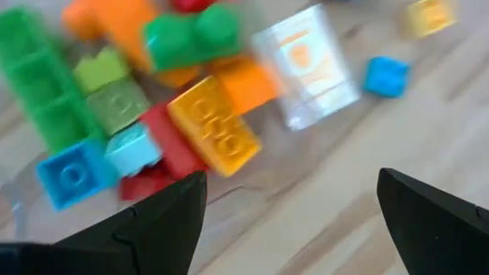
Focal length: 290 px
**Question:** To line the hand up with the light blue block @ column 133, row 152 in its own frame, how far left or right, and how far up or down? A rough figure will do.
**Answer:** Left by 0.10 metres, down by 0.03 metres.

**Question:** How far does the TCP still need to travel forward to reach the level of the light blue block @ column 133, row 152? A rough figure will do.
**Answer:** Approx. 0.09 metres.

